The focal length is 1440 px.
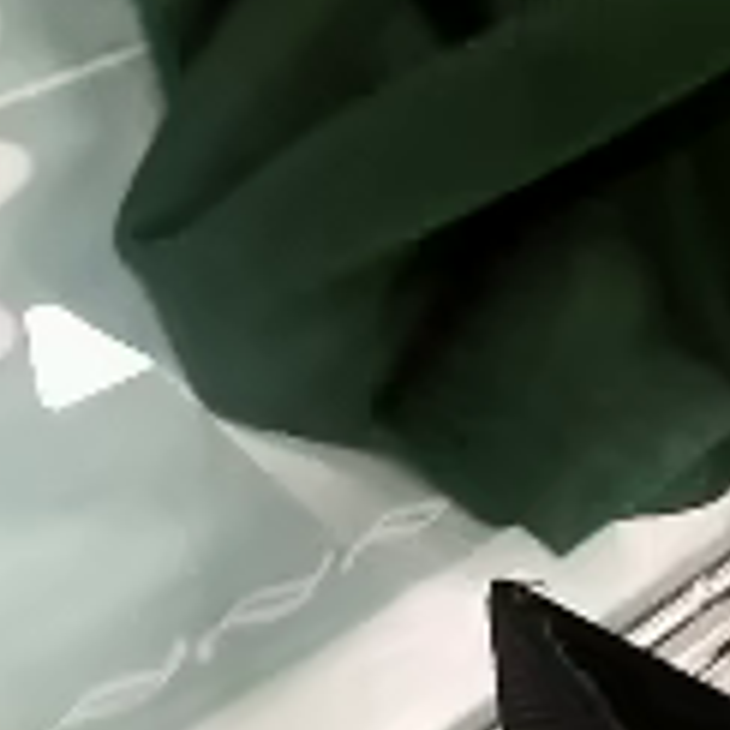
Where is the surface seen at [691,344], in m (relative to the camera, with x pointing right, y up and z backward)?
(0.057, 0.004, -0.258)

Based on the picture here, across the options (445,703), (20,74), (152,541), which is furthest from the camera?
(445,703)

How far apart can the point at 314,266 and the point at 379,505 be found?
0.07 metres

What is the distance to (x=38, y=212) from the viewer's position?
8.09 inches

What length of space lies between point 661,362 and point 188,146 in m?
0.10

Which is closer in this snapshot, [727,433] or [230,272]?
[230,272]

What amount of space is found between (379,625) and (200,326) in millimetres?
97

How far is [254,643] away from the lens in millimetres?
273

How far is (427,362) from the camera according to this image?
0.857 ft

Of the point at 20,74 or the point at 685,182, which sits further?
the point at 685,182

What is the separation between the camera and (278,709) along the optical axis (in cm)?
28.6

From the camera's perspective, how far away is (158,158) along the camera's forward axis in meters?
0.21

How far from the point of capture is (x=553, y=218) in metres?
0.25

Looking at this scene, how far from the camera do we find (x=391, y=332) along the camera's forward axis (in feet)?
0.83

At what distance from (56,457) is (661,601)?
197 mm

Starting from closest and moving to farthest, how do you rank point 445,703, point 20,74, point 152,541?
point 20,74 → point 152,541 → point 445,703

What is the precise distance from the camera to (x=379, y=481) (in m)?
0.28

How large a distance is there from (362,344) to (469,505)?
52mm

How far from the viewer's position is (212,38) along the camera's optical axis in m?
0.21

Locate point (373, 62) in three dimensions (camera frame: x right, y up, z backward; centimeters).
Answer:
(0.1, 4.7, -22.7)

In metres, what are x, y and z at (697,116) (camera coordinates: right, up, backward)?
(0.055, 0.041, -0.247)

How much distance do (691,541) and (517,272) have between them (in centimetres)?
14.4
